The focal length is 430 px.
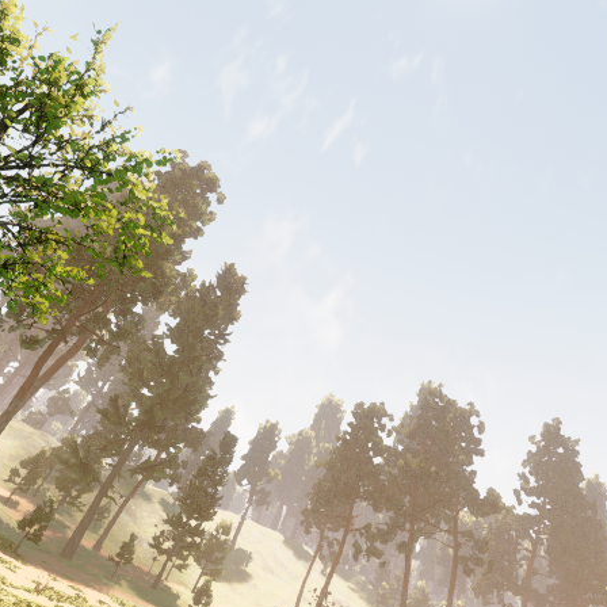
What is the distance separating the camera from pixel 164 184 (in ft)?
177

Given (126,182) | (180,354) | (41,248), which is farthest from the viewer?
(180,354)

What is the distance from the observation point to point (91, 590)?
2952 cm

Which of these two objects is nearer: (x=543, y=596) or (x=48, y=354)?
(x=48, y=354)

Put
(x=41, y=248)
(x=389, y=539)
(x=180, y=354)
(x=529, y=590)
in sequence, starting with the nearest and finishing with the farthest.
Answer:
(x=41, y=248) → (x=180, y=354) → (x=389, y=539) → (x=529, y=590)

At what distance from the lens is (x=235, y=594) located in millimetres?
62170

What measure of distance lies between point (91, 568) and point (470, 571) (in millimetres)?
44148

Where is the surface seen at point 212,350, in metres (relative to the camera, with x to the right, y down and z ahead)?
(-10.29, 5.57, 50.86)

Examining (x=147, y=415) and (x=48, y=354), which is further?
(x=147, y=415)

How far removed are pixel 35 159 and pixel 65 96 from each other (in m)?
1.96

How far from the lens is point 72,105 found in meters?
6.48

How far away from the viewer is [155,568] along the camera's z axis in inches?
2264

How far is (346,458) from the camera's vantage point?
2173 inches

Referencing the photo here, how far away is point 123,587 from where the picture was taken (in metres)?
37.3

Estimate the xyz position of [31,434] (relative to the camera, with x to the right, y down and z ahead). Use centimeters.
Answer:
(-4682, 2309, 7880)

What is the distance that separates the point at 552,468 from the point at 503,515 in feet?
40.1

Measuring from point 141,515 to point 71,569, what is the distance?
40612 millimetres

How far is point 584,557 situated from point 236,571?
53624 mm

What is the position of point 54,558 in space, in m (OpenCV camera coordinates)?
(-19.71, 20.58, 35.61)

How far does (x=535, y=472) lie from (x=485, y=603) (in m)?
22.6

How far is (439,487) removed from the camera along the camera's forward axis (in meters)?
57.0

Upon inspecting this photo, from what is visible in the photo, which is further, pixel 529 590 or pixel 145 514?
pixel 145 514

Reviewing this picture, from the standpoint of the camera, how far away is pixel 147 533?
6693 cm
